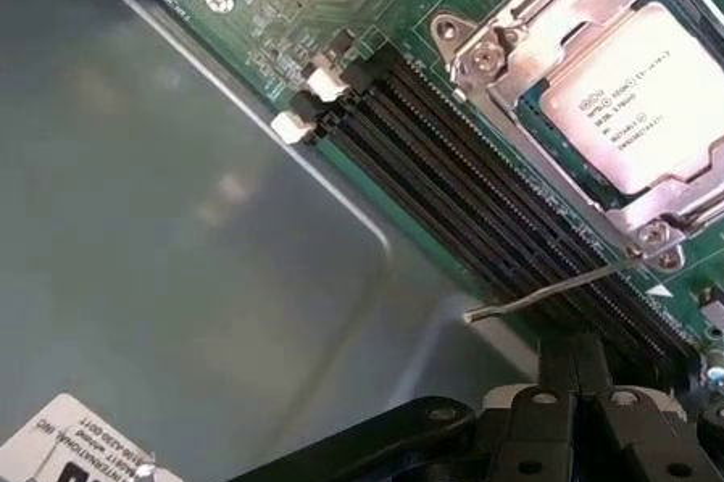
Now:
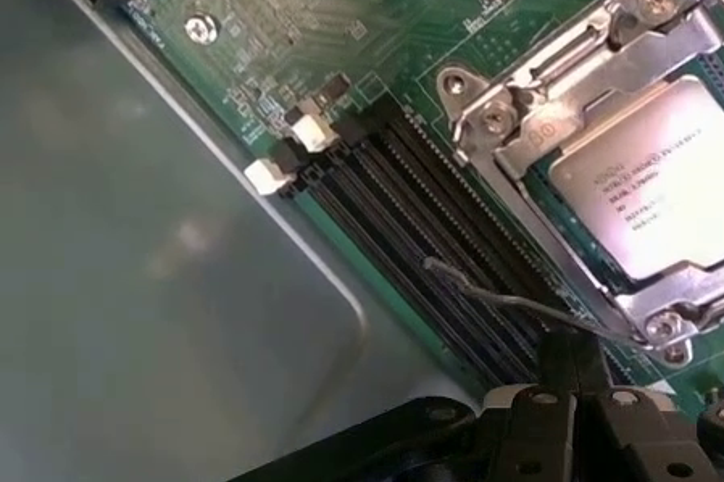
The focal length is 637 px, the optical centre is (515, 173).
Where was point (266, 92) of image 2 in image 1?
[283, 52]
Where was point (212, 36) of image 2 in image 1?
[229, 5]
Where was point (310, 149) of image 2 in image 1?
[325, 99]
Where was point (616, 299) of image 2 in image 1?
[610, 213]
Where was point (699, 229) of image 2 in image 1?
[677, 144]
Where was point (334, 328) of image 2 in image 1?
[363, 256]
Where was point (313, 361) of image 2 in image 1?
[347, 285]
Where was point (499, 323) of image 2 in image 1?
[509, 243]
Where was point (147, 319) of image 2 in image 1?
[201, 254]
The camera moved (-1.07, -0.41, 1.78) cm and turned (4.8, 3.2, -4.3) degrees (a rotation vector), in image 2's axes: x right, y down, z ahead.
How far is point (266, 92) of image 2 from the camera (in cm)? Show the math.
In image 1: (283, 52)
Lens distortion: small
With the camera's turn undone = (283, 52) rotated by (-4.8, -3.2, 4.3) degrees = (253, 86)
Disparity in x = 253 − 266 = -13 px
Pixels from centre = 253 − 515 = -262 px
Depth = (focal length × move right − pixels from centre × move ahead) / disparity = (637 × (-1.07) − (-262) × 1.78) / (-13) = (-681.59 − (-466.36)) / (-13) = -215.23 / (-13) = 16.6 cm
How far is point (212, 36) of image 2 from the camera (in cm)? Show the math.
In image 1: (229, 5)
Lens distortion: small
With the camera's turn undone = (229, 5) rotated by (-4.8, -3.2, 4.3) degrees = (203, 35)
Disparity in x = 203 − 212 = -9 px, too small to triangulate
Depth by eye ≈ 16.5 cm
